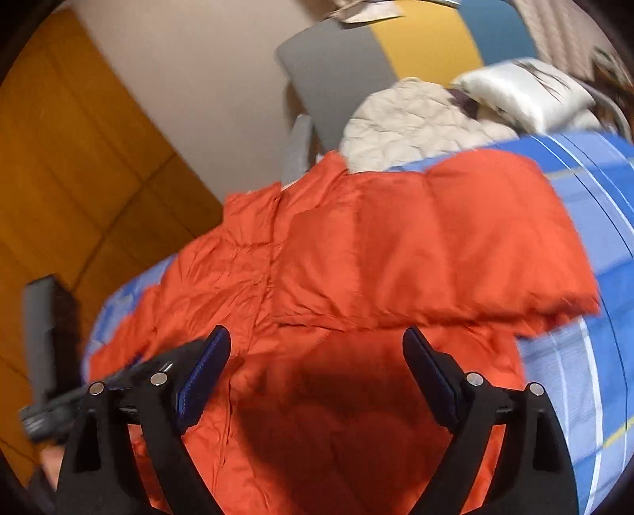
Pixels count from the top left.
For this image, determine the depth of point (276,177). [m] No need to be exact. 1.45
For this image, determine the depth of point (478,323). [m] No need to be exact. 0.14
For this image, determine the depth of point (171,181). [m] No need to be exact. 1.23
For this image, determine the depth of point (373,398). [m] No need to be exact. 0.14
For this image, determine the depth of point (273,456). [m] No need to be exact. 0.14
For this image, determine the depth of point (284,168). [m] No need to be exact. 0.58
